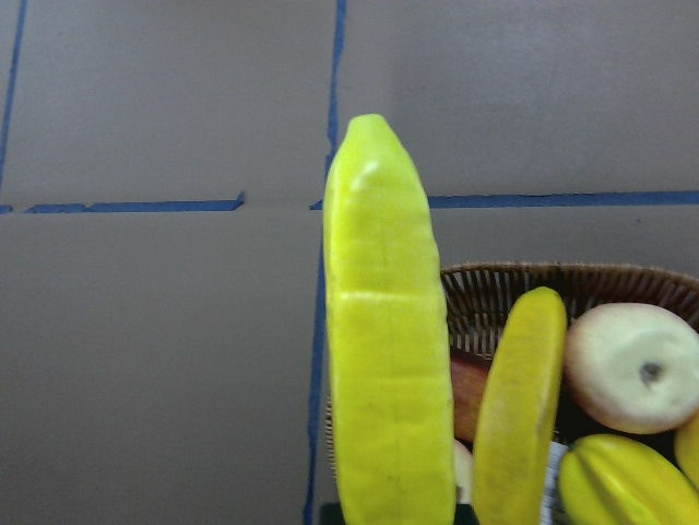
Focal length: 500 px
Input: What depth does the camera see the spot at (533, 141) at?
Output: 16in
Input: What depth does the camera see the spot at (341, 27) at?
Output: 18in
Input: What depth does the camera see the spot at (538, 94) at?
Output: 16in
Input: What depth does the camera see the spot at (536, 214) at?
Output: 15in
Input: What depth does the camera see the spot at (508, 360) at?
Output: 12in
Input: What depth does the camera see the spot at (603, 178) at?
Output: 15in
